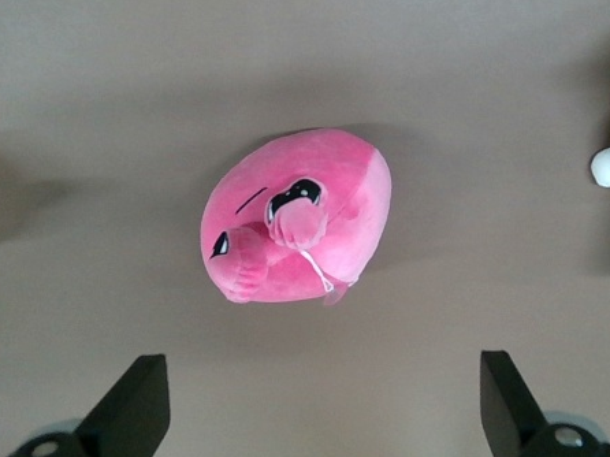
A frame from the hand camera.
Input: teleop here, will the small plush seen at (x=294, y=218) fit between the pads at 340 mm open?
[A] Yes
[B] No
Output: [A] Yes
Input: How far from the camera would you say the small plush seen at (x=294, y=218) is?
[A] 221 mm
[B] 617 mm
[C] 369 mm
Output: [C] 369 mm
